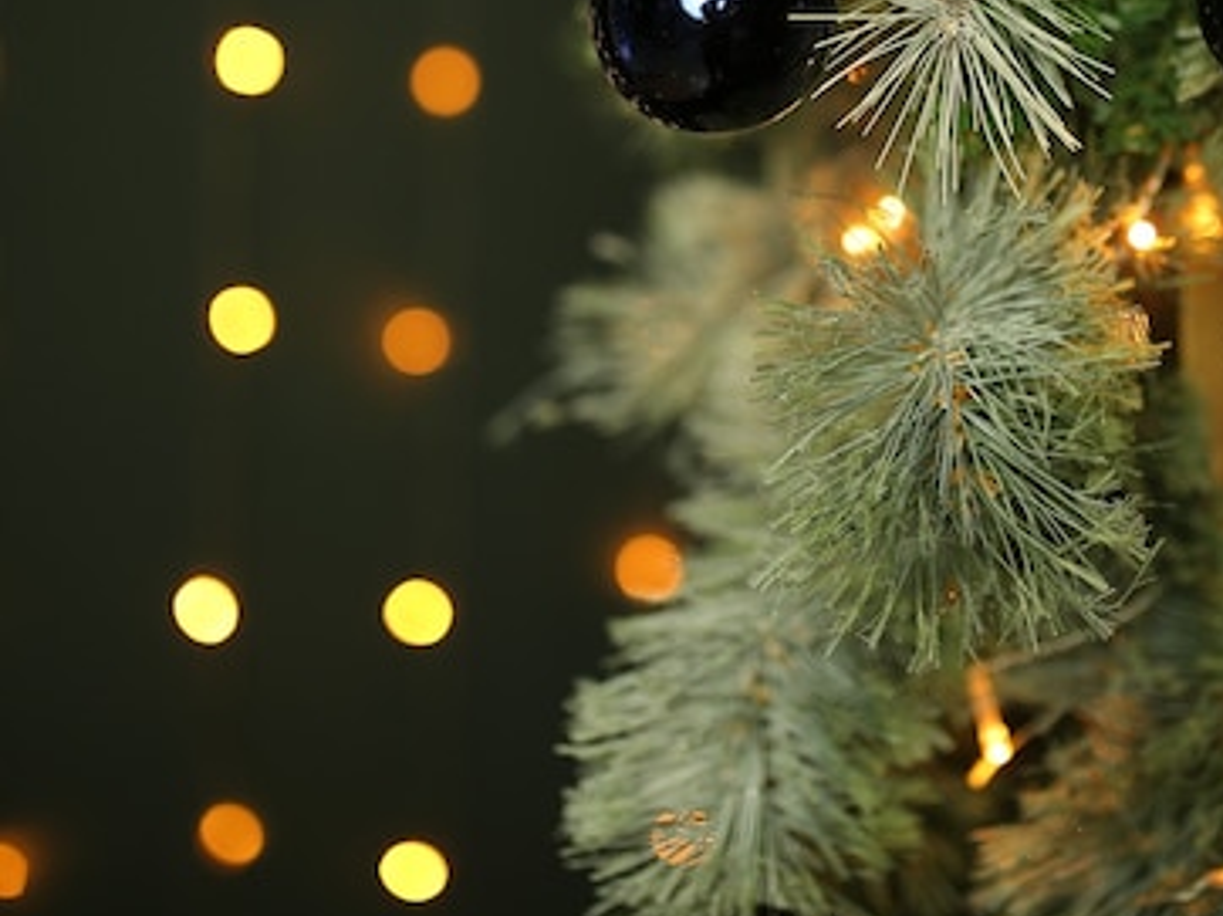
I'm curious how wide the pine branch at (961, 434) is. 8.9 centimetres
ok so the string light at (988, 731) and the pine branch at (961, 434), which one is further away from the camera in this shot the string light
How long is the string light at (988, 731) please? 3.4 centimetres
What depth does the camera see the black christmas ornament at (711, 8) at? 77.3 centimetres
